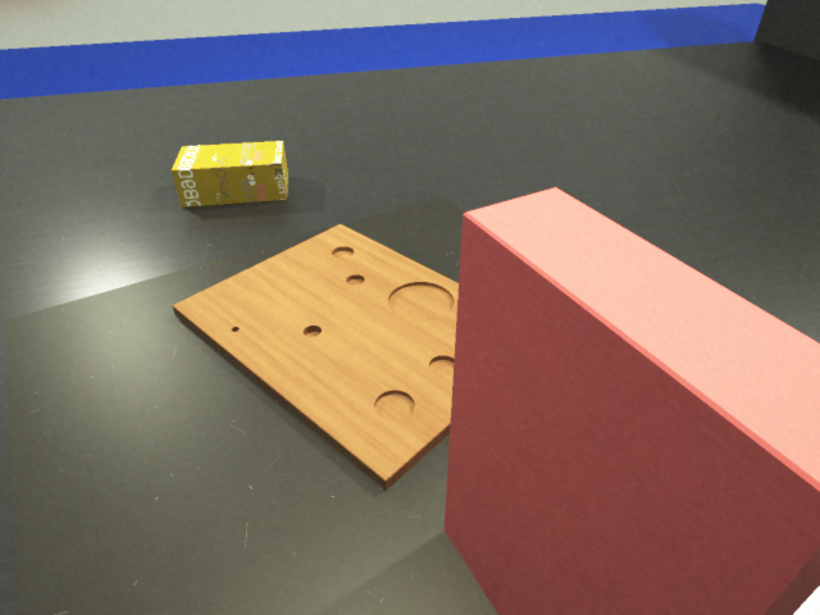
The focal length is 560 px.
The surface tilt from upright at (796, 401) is 90°.
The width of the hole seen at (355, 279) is 0.014 m.
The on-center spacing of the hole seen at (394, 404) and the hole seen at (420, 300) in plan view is 0.100 m.
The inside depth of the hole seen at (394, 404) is 0.003 m.
